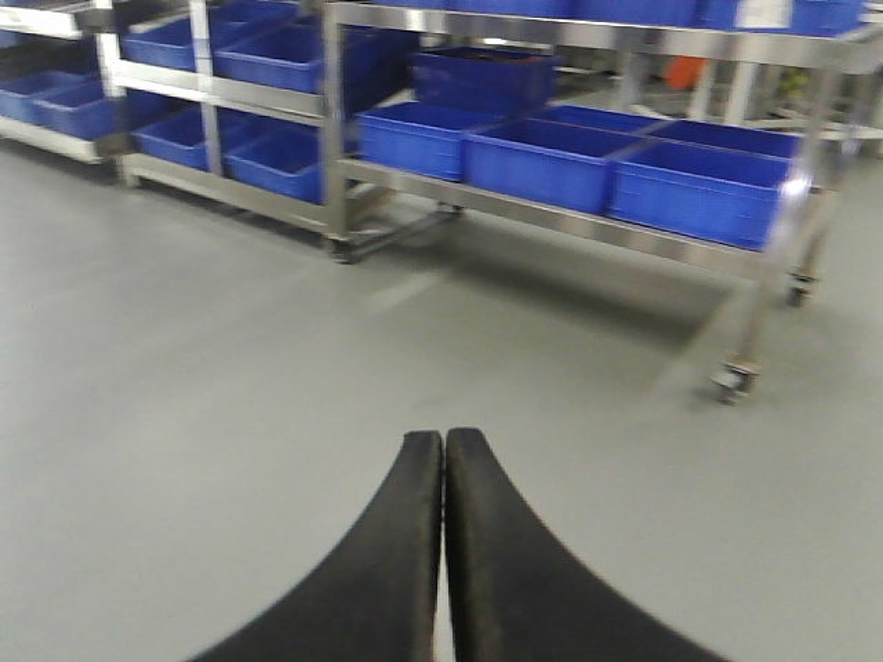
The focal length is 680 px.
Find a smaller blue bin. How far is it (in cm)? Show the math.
Pixel: (685, 189)
Endpoints: (616, 174), (777, 206)
Apparent size = √((777 − 616)² + (206 − 174)²) = 164 px
Actual size ≈ 40.8 cm
Distance from the camera = focal length × actual size ÷ apparent size = 680 × 40.8 ÷ 164 = 169.2 cm
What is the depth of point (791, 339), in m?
2.13
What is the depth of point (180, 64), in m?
2.82
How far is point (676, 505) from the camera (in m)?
1.48
